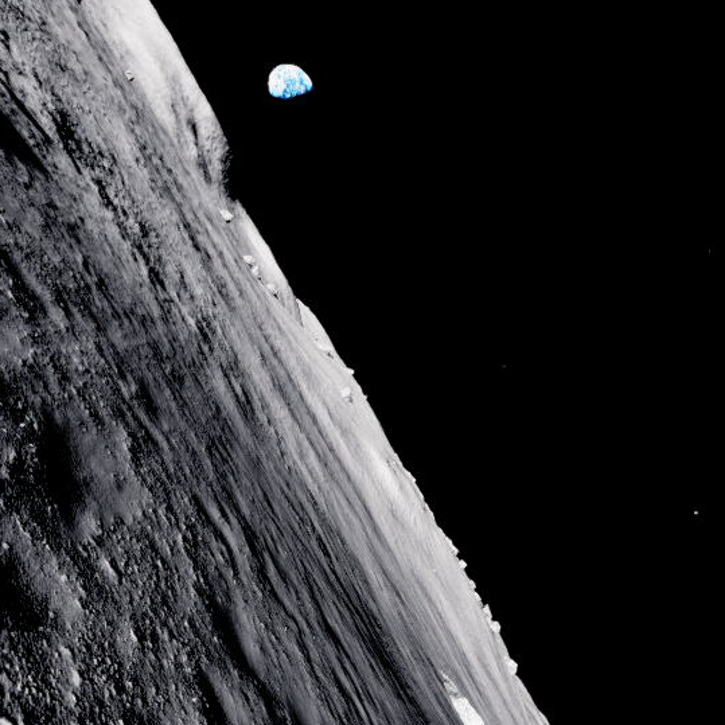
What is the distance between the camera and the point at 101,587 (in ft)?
10.3

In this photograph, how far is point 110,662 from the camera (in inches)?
108

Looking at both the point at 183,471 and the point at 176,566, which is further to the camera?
the point at 183,471

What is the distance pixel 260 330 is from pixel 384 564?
31.0 meters

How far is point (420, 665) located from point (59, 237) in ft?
87.0

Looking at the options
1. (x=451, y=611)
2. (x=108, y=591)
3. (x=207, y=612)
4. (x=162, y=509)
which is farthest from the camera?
(x=451, y=611)

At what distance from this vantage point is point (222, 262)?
57.9m

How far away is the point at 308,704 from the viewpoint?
5399 mm

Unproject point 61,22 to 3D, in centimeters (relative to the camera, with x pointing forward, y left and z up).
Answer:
(4098, 2712, 3043)

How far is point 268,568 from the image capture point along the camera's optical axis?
25.6ft

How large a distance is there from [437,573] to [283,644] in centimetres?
7709

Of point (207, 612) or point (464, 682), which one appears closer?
point (207, 612)

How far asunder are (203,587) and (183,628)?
3.17 ft

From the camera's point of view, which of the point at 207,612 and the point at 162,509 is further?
the point at 162,509

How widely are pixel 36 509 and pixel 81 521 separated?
46 cm

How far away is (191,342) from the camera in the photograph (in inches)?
693

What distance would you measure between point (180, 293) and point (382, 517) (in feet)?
160

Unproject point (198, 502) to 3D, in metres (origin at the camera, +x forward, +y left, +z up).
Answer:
(6.50, 2.51, -2.15)

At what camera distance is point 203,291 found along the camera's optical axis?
29832 millimetres

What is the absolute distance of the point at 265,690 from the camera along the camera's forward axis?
4523 mm

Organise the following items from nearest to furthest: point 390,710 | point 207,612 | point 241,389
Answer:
point 207,612, point 390,710, point 241,389

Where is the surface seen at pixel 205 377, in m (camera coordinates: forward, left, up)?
(15.80, 5.75, -0.59)

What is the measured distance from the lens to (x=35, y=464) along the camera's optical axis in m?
3.39
